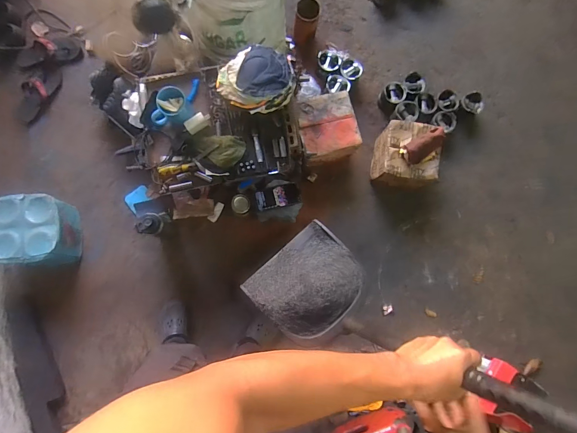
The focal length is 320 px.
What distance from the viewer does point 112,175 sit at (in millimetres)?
1284

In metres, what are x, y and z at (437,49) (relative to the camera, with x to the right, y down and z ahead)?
(0.655, -0.734, 1.459)

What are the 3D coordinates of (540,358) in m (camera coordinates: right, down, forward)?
(1.010, 0.573, 1.293)

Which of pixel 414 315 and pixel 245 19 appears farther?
pixel 414 315

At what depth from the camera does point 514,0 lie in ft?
4.829

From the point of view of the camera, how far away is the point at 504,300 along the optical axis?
132.3 centimetres

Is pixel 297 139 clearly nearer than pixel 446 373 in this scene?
No

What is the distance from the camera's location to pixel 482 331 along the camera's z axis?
1305mm

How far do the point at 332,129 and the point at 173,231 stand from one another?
2.392 ft

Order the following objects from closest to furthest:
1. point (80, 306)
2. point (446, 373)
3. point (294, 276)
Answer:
1. point (446, 373)
2. point (294, 276)
3. point (80, 306)

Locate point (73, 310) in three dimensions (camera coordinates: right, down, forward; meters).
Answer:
(-0.812, 0.354, 1.165)

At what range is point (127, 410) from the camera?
0.209 metres

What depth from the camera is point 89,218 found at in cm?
124.0

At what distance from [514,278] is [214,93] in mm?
1365

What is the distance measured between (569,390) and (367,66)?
156.7 cm

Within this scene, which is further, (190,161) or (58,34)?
(58,34)

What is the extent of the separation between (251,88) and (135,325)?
0.970 metres

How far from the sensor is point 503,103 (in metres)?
1.430

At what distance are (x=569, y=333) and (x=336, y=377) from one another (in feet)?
4.795

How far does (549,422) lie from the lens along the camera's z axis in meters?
0.313

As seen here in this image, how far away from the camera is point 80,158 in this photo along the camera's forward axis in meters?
1.266

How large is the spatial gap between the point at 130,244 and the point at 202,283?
1.097 ft

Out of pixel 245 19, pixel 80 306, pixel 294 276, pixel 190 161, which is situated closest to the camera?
pixel 294 276
